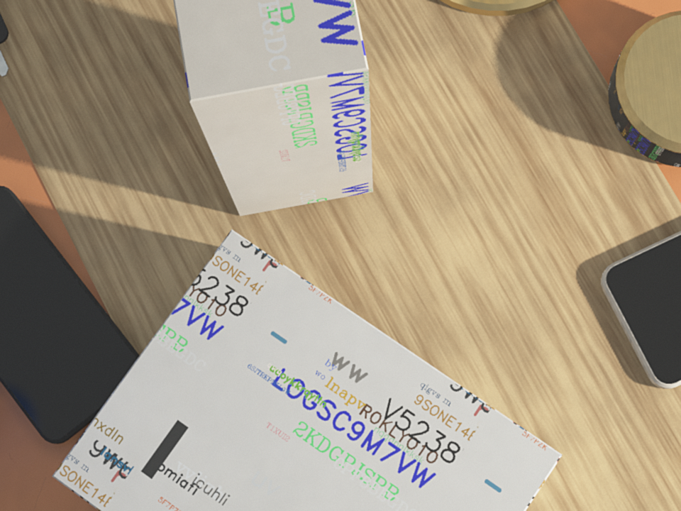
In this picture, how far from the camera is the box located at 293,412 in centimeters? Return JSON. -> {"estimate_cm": 69.9}
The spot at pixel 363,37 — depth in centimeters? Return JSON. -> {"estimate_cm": 80.2}
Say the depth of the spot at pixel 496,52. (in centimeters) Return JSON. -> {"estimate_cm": 79.8}
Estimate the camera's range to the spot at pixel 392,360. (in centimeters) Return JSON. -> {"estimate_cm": 70.3}
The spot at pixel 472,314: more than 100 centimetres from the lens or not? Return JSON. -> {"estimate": false}
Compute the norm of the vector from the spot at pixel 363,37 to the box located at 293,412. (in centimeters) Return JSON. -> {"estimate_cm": 23.8}
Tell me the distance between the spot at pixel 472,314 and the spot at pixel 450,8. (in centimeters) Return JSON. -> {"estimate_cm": 18.5}
